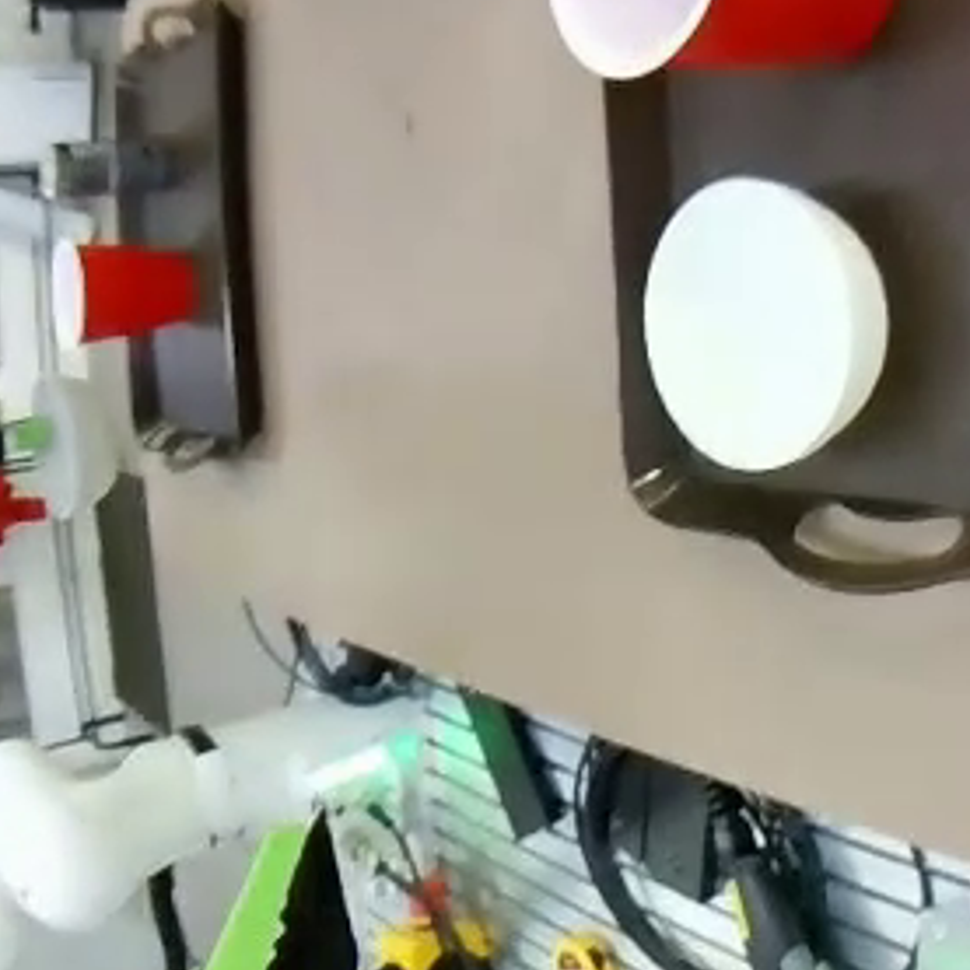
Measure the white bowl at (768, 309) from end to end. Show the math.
True size ≈ 11.0 cm
Edge pixels: (766, 180), (766, 470)
Size in pixels = 470 - 180 = 290 px
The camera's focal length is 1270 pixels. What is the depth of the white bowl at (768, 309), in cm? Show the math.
Depth = focal length * true size / size in pixels = 1270 * 11.0 / 290 = 48.2 cm
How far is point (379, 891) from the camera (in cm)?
116.5
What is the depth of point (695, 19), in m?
0.401
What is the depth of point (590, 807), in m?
0.921
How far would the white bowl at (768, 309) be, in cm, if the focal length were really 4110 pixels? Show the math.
Depth = focal length * true size / size in pixels = 4110 * 11.0 / 290 = 155.9 cm
